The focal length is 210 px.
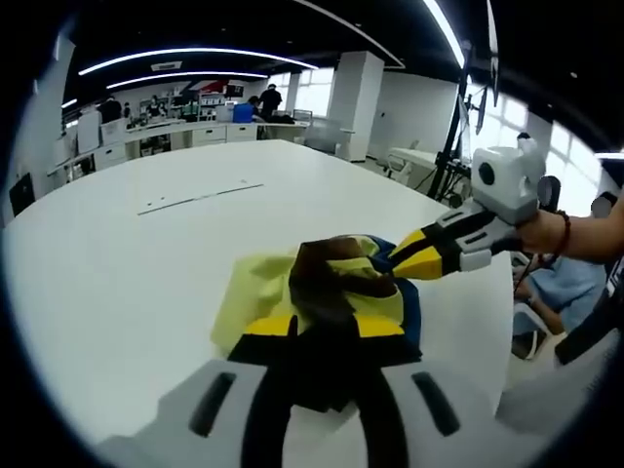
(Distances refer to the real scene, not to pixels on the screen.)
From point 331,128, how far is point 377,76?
2.406m

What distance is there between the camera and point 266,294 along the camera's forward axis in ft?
0.480

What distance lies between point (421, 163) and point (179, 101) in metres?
5.674

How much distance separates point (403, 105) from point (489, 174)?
202.24 inches

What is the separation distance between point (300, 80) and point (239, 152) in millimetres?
6090

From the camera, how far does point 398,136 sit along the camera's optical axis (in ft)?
14.215

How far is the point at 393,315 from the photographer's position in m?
0.151

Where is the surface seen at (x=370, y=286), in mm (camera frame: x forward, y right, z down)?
(150, 38, 43)

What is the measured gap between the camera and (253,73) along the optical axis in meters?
5.043

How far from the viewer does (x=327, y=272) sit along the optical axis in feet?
0.491

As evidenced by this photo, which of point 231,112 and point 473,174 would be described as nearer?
point 473,174

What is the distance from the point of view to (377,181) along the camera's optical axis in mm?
636

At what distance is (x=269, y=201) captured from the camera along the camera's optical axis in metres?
0.391

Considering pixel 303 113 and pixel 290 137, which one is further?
pixel 303 113

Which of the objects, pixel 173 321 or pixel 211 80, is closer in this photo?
pixel 173 321

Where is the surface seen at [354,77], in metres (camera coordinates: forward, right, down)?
(3.420, 0.696, -3.181)

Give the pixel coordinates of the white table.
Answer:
(127,253)

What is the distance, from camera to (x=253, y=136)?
85.42 inches

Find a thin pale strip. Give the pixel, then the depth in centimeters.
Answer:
(202, 197), 36.3 centimeters
